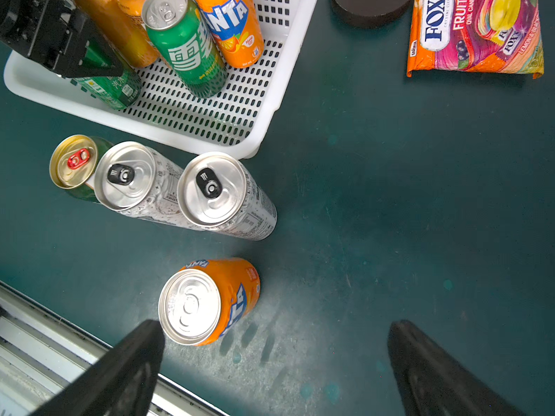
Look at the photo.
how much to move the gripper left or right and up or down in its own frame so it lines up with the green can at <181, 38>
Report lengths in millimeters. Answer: The gripper should go 103 mm left and 123 mm up.
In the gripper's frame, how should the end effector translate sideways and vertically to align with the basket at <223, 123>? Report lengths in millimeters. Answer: To center the basket at <223, 123> on the tool axis, the gripper moves 73 mm left and 28 mm up.
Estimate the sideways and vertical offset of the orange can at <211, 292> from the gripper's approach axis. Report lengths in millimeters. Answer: You'd move 49 mm left and 59 mm down.
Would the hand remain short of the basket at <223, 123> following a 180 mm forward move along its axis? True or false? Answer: True.
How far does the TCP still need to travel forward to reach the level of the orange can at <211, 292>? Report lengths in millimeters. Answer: About 77 mm.
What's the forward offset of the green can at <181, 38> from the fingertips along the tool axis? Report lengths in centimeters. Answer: Around 24.9 cm forward.
